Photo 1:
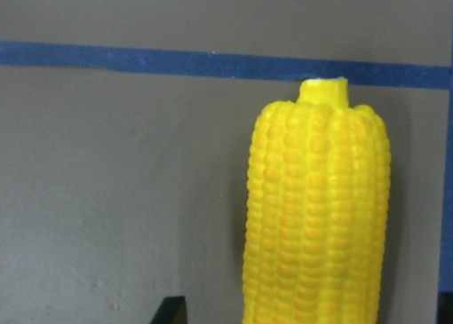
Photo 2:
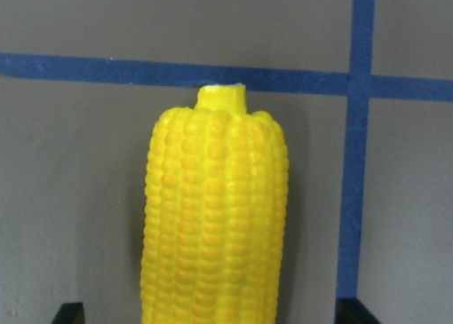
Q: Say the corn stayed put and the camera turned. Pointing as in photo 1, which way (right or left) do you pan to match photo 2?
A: right
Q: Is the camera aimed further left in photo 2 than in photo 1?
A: no
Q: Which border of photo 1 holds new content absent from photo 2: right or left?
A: left
